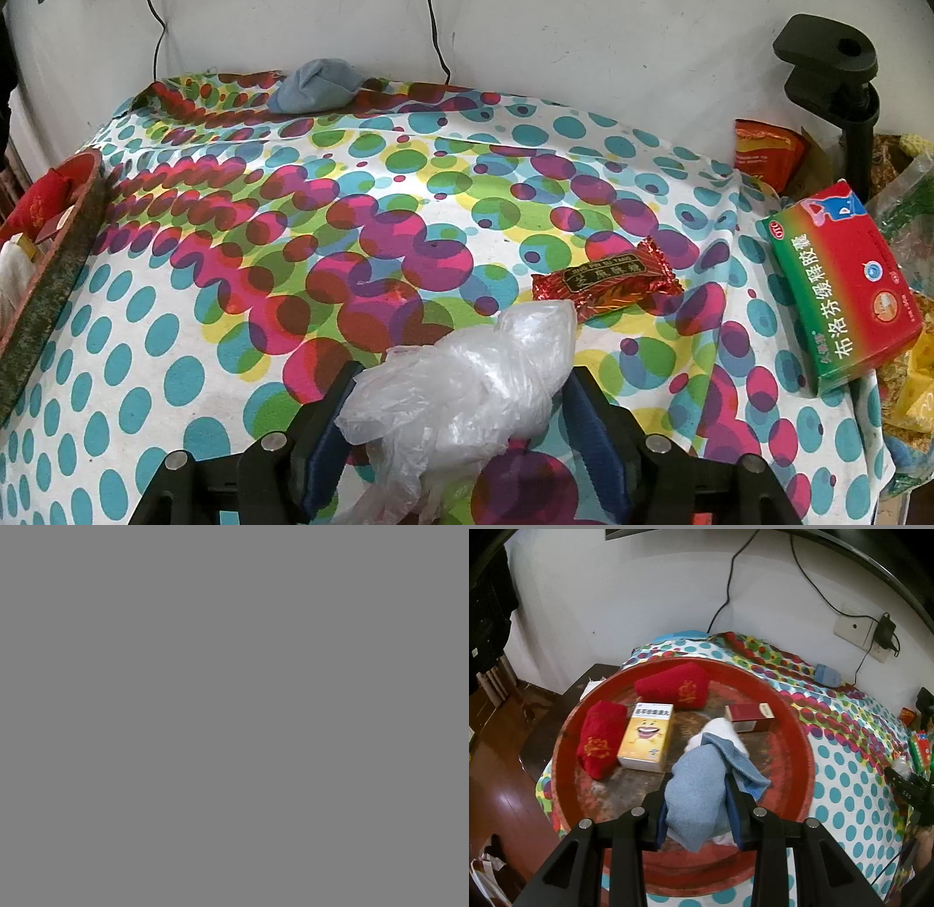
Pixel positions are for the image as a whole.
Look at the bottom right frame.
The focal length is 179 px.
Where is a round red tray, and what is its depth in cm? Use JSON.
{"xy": [797, 732], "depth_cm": 20.6}
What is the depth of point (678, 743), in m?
0.231
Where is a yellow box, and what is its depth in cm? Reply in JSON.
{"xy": [648, 735], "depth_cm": 20.0}
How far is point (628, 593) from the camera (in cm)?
36.6
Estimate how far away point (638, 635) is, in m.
0.473
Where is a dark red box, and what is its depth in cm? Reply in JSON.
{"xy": [749, 716], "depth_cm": 22.4}
